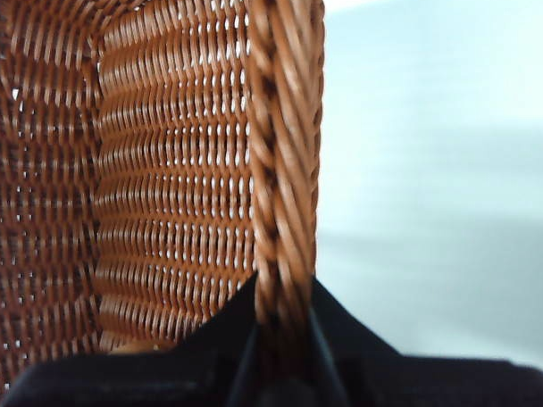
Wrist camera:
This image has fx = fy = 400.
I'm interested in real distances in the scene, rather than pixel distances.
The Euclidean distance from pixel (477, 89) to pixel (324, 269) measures 154 millimetres.
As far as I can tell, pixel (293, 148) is 96 millimetres from the camera.
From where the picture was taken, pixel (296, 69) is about 94 millimetres away.
